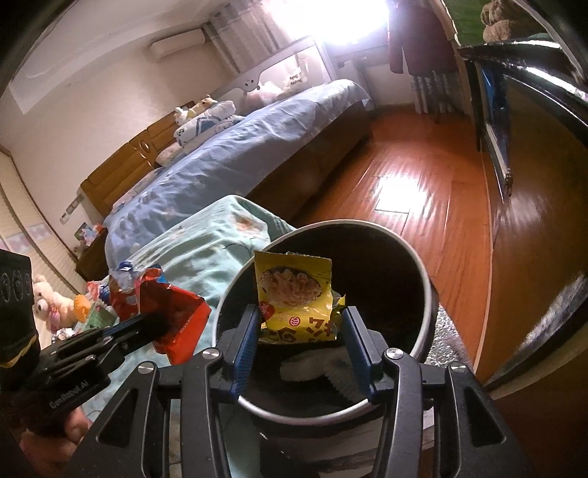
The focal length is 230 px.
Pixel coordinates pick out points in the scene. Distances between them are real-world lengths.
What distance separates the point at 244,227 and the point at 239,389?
0.279m

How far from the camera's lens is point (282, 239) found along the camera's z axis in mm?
243

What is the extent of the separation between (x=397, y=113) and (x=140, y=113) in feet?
8.116

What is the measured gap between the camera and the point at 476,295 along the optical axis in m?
0.478

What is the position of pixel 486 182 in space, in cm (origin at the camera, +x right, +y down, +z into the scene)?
(85.6, -32.5, 72.8)

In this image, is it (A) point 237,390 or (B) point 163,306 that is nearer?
(A) point 237,390

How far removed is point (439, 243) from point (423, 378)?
727 mm

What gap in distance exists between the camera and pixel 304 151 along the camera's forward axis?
94.0 centimetres

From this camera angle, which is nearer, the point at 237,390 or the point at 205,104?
the point at 237,390

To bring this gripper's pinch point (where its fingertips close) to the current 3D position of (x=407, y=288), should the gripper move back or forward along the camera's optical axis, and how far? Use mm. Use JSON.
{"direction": "forward", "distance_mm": 48}

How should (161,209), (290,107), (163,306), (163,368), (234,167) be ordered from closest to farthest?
(163,368) → (163,306) → (161,209) → (234,167) → (290,107)

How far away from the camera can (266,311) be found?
114 millimetres

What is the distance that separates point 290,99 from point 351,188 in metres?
0.590

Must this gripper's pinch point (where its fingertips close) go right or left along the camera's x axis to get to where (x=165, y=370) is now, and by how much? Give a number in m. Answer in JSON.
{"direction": "left", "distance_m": 0.052}

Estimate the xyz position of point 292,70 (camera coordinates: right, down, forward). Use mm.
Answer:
(-46, -1434, 1351)

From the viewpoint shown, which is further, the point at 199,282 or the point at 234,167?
the point at 234,167

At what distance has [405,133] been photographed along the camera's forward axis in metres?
1.315

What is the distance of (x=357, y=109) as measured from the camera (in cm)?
123.4

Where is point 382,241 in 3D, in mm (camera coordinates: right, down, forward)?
(75, -11, 194)

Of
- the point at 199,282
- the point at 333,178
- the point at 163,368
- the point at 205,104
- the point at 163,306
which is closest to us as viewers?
the point at 163,368

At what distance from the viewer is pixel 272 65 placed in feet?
4.303

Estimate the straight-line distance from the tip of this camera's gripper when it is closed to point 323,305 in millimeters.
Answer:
20

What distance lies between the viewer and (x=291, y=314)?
0.113 metres

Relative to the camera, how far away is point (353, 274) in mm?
240

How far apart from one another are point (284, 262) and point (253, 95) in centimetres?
200.7

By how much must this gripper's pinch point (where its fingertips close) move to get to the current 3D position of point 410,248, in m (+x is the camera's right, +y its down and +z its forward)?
(0.087, -0.040, 0.034)

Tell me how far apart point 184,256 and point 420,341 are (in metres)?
0.281
